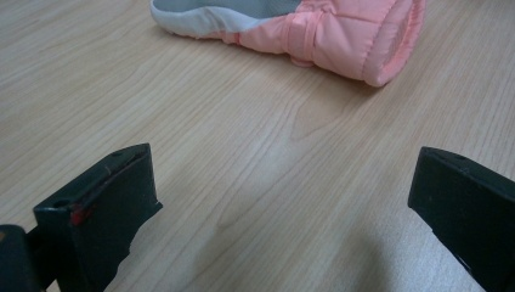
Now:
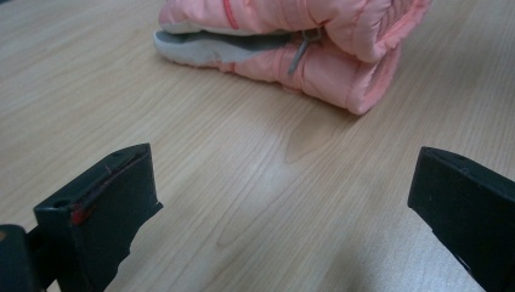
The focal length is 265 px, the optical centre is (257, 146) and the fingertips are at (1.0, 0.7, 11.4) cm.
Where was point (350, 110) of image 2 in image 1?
[367, 81]
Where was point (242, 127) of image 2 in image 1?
[245, 102]
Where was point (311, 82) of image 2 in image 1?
[324, 51]
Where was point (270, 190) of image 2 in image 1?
[274, 168]
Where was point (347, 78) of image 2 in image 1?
[365, 44]
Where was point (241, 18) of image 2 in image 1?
out of view
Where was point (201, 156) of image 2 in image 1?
[201, 132]
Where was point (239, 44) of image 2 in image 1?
[245, 10]
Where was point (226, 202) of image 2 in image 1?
[227, 181]
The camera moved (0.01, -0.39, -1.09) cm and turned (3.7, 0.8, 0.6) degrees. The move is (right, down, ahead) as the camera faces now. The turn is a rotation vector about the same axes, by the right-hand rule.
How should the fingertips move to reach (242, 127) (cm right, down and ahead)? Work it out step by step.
In image 1: (245, 102)
Lens distortion: small
With the camera's turn undone = (245, 102) rotated by (-3.7, -0.8, -0.6) degrees = (241, 120)
Parallax in y = 120 − 127 = -7 px, too small to triangulate
Estimated depth ≈ 17.6 cm
Right of the camera = (x − centre x) × depth / focal length = (242 − 257) × 17.6 / 265 = -1.0 cm
Down from the camera = (y − centre y) × depth / focal length = (127 − 146) × 17.6 / 265 = -1.3 cm
From the fingertips = (right, down, depth) − fingertips = (-1.0, -1.3, 17.6) − (1.0, 0.7, 11.4) = (-2.0, -2.0, 6.2) cm
If I closed now, would that point be between the fingertips? no
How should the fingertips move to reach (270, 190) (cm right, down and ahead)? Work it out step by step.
In image 1: (274, 168)
Lens distortion: small
With the camera's turn undone = (274, 168) rotated by (-3.7, -0.8, -0.6) degrees = (271, 185)
Parallax in y = 185 − 190 = -5 px, too small to triangulate
Estimated depth ≈ 14.4 cm
Right of the camera = (x − centre x) × depth / focal length = (270 − 257) × 14.4 / 265 = 0.7 cm
Down from the camera = (y − centre y) × depth / focal length = (190 − 146) × 14.4 / 265 = 2.4 cm
From the fingertips = (right, down, depth) − fingertips = (0.7, 2.4, 14.4) − (1.0, 0.7, 11.4) = (-0.3, 1.7, 3.0) cm
If I closed now, would that point be between the fingertips? no
